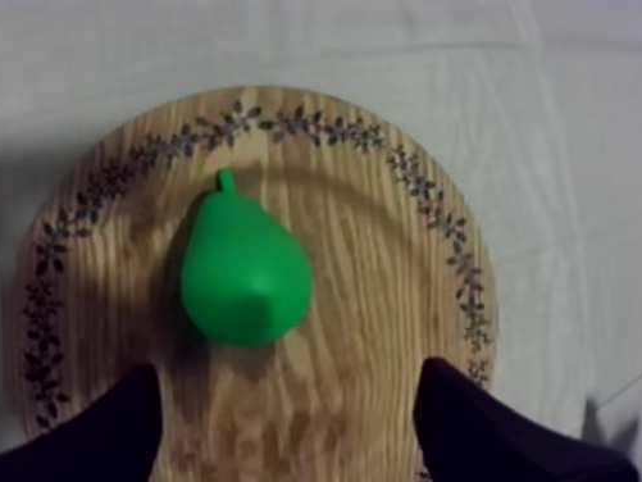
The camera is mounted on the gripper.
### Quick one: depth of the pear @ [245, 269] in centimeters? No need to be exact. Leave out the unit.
24

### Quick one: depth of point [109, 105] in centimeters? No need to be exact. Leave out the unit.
27

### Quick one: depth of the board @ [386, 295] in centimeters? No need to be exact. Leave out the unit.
32

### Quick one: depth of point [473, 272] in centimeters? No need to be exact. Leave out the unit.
33

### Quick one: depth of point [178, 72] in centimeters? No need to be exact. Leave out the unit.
28

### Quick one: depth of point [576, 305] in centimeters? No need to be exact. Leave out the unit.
39

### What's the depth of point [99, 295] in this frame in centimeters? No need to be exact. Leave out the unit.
26

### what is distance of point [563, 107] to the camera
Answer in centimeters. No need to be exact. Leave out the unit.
39

